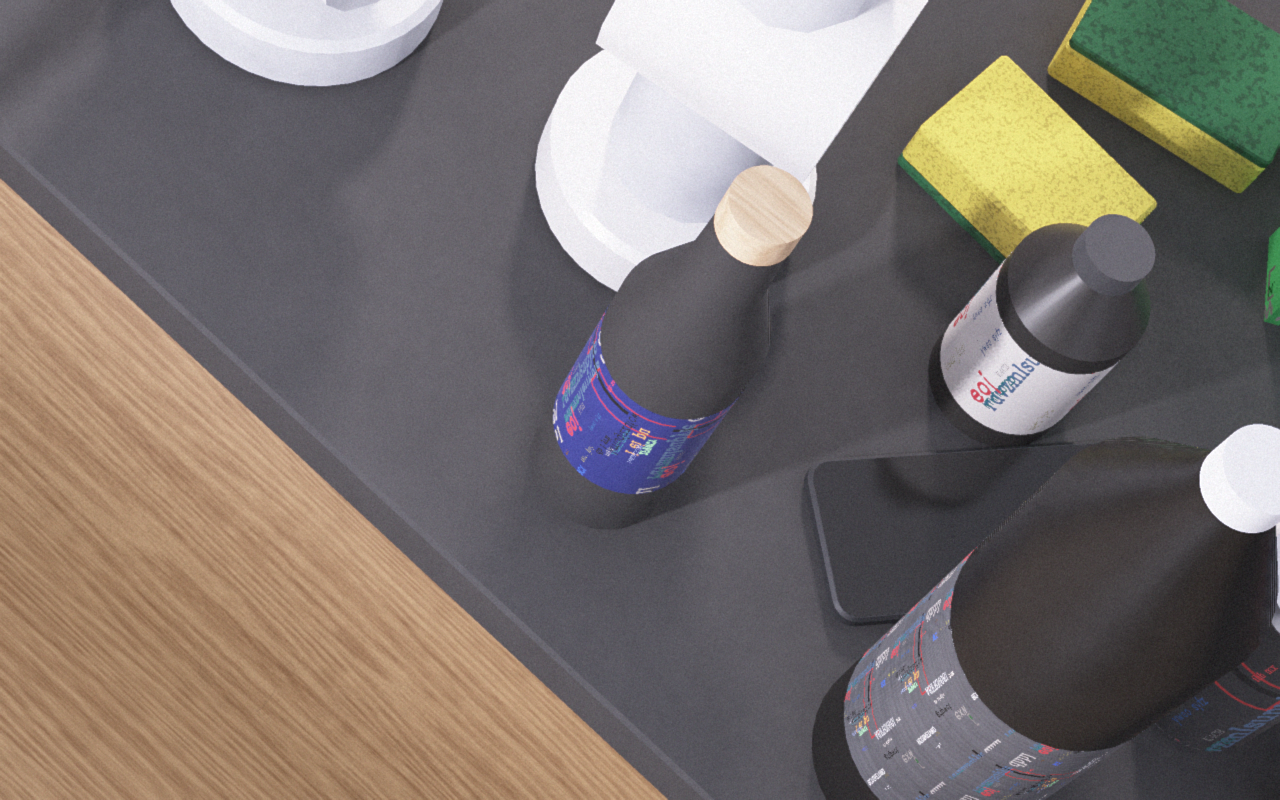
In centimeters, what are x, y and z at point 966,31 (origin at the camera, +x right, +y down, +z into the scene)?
(15.2, -17.1, 127.2)

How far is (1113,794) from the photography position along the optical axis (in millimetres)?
1133

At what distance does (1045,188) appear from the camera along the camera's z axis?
1.21 metres

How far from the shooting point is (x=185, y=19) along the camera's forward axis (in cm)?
115.7

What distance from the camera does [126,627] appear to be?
1.68m

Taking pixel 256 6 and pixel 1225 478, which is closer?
pixel 1225 478

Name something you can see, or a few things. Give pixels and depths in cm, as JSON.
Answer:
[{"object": "sponge", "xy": [1016, 163], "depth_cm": 120.9}]

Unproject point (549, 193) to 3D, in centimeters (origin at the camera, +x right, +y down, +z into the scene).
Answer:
(-3.8, -8.7, 115.7)

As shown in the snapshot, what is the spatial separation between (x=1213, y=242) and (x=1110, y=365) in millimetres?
168

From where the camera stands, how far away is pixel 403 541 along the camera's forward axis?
111.5 cm

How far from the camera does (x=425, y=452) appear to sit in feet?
3.65

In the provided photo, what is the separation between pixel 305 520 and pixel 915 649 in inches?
31.69

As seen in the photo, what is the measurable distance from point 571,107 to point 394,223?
0.09 m

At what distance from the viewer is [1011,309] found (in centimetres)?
111.0

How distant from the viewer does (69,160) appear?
3.687 feet

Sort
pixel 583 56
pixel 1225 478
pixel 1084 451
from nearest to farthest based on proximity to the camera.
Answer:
pixel 1225 478
pixel 1084 451
pixel 583 56

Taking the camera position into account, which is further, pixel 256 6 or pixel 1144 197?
pixel 1144 197

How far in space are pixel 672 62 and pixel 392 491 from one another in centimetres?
20.9
